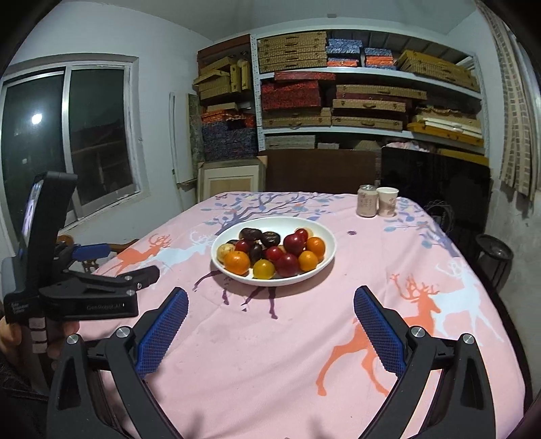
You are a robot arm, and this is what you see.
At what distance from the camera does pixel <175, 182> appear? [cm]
About 161.7 centimetres
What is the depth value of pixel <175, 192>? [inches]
About 64.4 inches
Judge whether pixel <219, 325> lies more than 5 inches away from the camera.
Yes
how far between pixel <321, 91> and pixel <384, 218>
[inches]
About 45.4 inches
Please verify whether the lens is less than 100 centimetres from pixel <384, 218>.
Yes
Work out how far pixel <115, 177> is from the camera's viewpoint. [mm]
About 1178 millimetres
